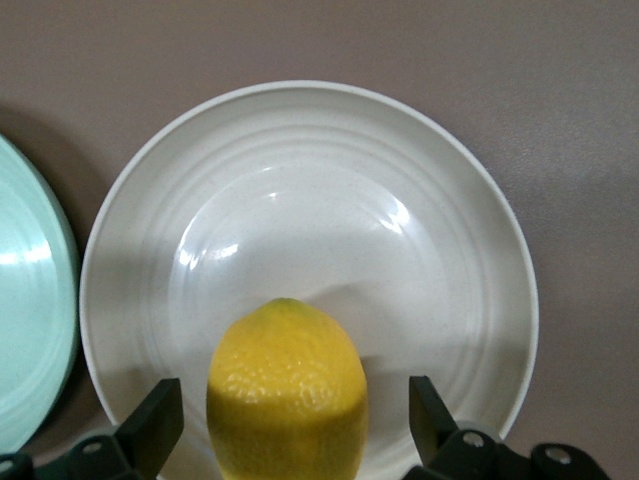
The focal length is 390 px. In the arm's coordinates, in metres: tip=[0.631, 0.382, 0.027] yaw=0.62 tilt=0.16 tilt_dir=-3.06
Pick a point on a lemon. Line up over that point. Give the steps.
Lemon: at (287, 399)
Spot straight below the gripper: (296, 382)
Error right in the picture ≈ 0.005 m, ignoring height (the point only appears left of the landing spot because of the viewpoint)
Error up in the picture ≈ 0.011 m, ignoring height (the point only appears below the landing spot because of the viewpoint)
Picture right, in the arm's axes = (cos(yaw), sin(yaw)) = (cos(0.62), sin(0.62)) = (0.814, 0.581)
Picture up, in the arm's axes = (-sin(yaw), cos(yaw)) = (-0.581, 0.814)
Move = error right × picture right + error up × picture up = 0.005 × (0.814, 0.581) + 0.011 × (-0.581, 0.814) = (-0.002, 0.012) m
New position = tip + move = (0.631, 0.382) + (-0.002, 0.012) = (0.629, 0.394) m
Distance to move = √((-0.002)² + 0.012²) = 0.012 m
Lined up before the move (within 0.02 m)? 0.012 < 0.02, so yes
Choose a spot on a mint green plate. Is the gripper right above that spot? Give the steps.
Mint green plate: at (38, 252)
Spot straight below the gripper: (296, 382)
Error right in the picture ≈ -0.137 m
Error up in the picture ≈ 0.055 m
Picture right, in the arm's axes = (cos(yaw), sin(yaw)) = (cos(0.62), sin(0.62)) = (0.814, 0.581)
Picture up, in the arm's axes = (-sin(yaw), cos(yaw)) = (-0.581, 0.814)
Move = error right × picture right + error up × picture up = -0.137 × (0.814, 0.581) + 0.055 × (-0.581, 0.814) = (-0.143, -0.035) m
New position = tip + move = (0.631, 0.382) + (-0.143, -0.035) = (0.488, 0.347) m
Distance to move = √((-0.143)² + (-0.035)²) = 0.147 m
Lined up (within 0.02 m)? 0.147 ≥ 0.02, so no
